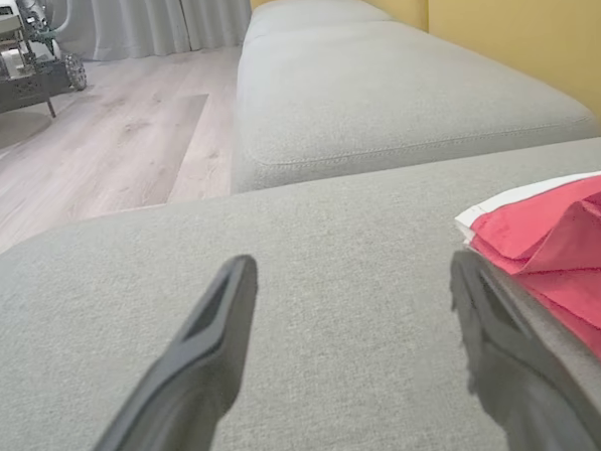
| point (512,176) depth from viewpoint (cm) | 43.3 |
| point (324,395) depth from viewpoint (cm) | 25.6 |
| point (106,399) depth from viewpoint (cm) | 28.1 |
